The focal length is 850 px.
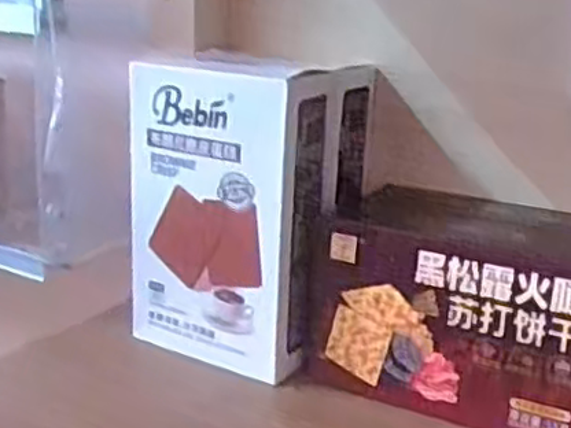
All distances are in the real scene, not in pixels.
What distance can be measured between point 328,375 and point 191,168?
0.413 ft

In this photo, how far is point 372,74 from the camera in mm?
481

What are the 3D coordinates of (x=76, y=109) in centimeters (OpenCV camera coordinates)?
(-11.8, -5.9, 47.8)

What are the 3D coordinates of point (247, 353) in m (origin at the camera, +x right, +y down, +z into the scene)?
(-0.019, 0.071, 0.437)

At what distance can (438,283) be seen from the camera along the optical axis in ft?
1.288

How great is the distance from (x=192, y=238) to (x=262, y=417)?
0.098 meters

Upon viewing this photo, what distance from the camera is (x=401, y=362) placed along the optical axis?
0.412m

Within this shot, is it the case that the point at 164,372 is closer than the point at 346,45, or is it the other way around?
the point at 164,372

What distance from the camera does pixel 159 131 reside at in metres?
0.434

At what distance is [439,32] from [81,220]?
0.754 feet

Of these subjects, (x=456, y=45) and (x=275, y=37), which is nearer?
(x=456, y=45)

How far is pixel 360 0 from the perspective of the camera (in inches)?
18.93

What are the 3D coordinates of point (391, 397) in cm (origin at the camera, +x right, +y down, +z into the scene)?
(5.2, 9.0, 42.0)

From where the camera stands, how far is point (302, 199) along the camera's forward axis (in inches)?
16.41

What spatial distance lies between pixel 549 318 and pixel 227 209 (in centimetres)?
16.0

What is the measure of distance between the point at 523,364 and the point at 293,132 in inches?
5.82

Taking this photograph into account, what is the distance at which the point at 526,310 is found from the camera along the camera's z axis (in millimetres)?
376

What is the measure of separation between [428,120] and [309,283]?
120mm

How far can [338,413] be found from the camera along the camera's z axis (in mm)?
421

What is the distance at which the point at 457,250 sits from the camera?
38.7 centimetres

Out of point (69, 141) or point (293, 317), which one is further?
point (69, 141)
